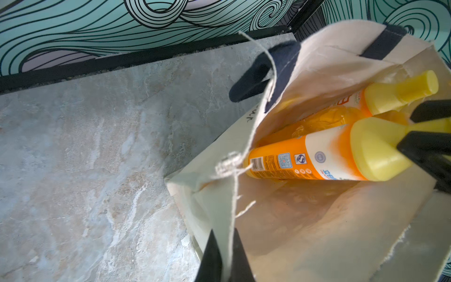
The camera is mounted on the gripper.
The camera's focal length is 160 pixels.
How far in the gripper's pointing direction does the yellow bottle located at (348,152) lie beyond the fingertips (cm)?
That'd be 7.1 cm.

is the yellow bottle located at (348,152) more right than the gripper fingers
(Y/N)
Y

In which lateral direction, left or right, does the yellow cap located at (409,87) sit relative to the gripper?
I'd say right.

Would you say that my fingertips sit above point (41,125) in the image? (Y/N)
N.

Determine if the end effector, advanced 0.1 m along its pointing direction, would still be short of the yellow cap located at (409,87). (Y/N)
Y

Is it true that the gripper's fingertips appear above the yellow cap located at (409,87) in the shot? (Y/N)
N.

